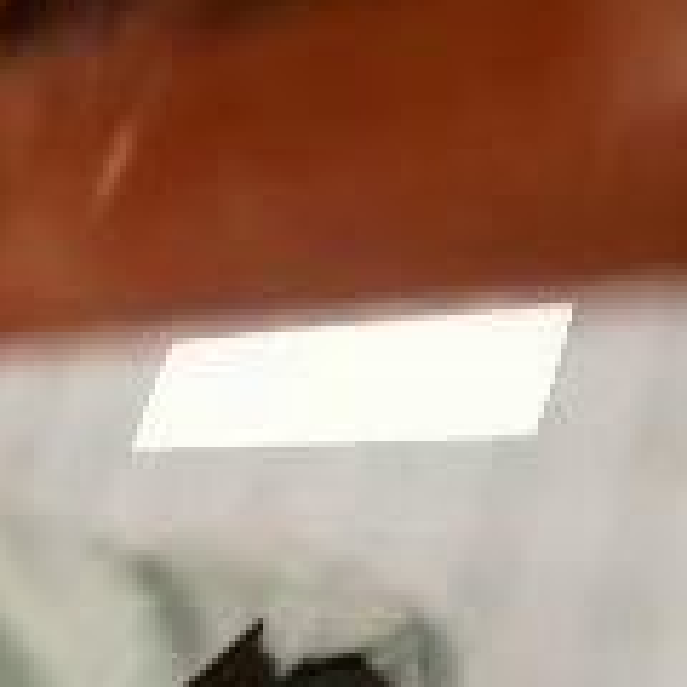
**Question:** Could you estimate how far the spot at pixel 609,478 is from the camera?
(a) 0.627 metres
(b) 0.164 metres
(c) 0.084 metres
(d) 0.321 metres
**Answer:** (a) 0.627 metres

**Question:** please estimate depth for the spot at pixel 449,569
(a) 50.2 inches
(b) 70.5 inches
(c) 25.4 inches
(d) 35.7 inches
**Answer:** (c) 25.4 inches

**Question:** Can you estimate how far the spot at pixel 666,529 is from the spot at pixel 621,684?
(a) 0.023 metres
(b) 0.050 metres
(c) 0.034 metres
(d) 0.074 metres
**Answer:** (d) 0.074 metres

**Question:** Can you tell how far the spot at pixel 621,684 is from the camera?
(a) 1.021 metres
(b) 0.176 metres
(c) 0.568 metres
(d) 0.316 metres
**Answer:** (c) 0.568 metres

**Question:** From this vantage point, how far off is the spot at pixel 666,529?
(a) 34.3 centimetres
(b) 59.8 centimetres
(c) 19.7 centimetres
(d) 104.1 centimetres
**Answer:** (b) 59.8 centimetres

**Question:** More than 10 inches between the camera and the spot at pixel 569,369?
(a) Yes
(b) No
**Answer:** (a) Yes

